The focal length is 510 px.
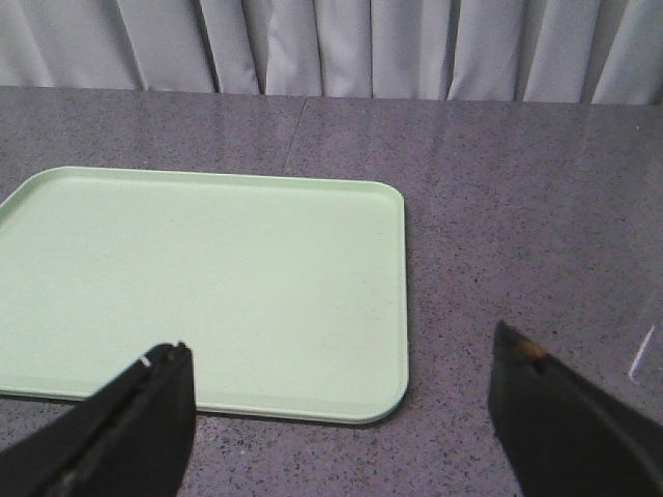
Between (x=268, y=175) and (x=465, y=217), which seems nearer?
(x=465, y=217)

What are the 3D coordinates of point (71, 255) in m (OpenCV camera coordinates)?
(-0.218, 0.016, 0.437)

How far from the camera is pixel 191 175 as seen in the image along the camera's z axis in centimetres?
52.0

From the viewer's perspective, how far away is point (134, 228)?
1.520 feet

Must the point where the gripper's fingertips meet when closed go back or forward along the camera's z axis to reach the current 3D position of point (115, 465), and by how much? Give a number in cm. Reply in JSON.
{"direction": "back", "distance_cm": 3.6}

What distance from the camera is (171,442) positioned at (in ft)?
0.337

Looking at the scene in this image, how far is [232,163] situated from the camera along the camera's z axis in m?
0.567

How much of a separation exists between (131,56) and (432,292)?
1.841 feet

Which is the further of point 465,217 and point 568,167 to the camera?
point 568,167

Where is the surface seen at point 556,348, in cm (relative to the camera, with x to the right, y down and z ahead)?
(16.0, 7.8, 35.9)

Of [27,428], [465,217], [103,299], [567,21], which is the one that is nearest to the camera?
[27,428]

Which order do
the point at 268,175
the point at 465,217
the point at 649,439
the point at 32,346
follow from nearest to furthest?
the point at 649,439 → the point at 32,346 → the point at 465,217 → the point at 268,175

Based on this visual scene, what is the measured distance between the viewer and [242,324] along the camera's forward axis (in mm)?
375

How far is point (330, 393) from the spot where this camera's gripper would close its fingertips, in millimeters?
223

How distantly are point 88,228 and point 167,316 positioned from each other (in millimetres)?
146

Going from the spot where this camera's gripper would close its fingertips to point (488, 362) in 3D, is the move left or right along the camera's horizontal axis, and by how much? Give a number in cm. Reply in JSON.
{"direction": "right", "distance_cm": 10.6}

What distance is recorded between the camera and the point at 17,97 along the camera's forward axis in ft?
2.365

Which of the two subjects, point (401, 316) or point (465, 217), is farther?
point (465, 217)

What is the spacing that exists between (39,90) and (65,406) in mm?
579

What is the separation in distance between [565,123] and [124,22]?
58.3 centimetres

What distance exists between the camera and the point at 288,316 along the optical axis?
1.251 feet

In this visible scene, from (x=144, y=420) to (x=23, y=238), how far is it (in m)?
0.438

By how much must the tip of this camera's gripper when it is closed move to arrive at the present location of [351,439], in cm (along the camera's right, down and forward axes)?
(1.1, 8.9, 19.0)

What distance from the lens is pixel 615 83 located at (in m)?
0.662

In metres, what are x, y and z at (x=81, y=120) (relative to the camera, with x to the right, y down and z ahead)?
(-0.317, -0.149, 0.661)

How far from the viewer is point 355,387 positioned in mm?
332

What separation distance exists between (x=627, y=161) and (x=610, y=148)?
1.12 inches
